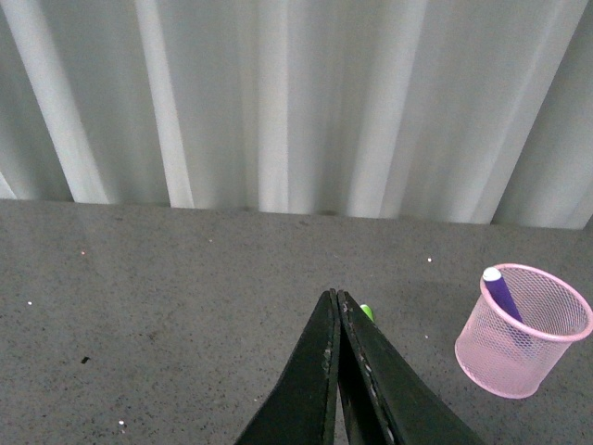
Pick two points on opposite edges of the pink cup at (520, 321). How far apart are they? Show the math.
True span ≈ 12.5 cm
Opposite edges: (470, 376), (560, 280)
Apparent span = sqrt((560 - 470)^2 + (376 - 280)^2) = 132 px
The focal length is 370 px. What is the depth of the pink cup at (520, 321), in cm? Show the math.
Depth = focal length * true span / apparent span = 370 * 12.5 / 132 = 35.0 cm
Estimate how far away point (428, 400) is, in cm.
6.3
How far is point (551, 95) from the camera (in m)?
0.52
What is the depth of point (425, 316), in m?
0.43
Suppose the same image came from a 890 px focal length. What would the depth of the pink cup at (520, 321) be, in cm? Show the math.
Depth = focal length * true span / apparent span = 890 * 12.5 / 132 = 84.3 cm
